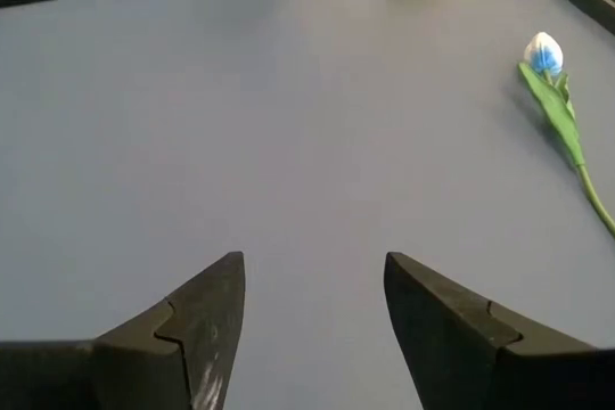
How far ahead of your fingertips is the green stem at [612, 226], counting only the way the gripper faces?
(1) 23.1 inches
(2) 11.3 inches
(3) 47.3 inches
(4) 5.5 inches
4
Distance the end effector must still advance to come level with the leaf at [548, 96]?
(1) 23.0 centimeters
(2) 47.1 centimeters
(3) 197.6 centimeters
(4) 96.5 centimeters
1
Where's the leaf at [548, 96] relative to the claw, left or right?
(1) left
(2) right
2
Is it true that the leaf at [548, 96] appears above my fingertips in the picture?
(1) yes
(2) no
1
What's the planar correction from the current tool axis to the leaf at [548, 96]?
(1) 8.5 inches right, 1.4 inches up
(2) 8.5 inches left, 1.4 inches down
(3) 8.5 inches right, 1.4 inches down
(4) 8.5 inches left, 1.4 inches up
1
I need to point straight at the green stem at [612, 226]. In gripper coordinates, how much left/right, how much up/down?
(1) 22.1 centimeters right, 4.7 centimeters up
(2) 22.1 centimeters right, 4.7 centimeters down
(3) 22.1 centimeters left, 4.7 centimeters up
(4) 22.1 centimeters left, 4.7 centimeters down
2
